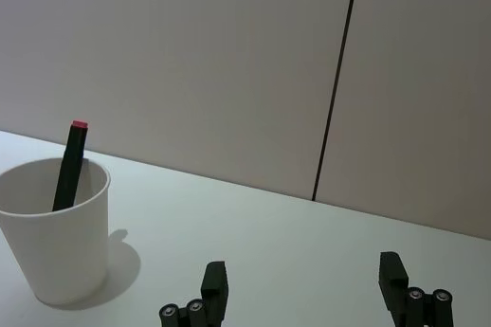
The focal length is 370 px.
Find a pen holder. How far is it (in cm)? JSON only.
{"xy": [60, 247], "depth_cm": 30.2}
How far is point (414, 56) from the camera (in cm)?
41.4
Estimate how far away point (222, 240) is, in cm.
44.6
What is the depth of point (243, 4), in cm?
42.5
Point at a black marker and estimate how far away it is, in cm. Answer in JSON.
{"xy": [74, 149], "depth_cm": 33.4}
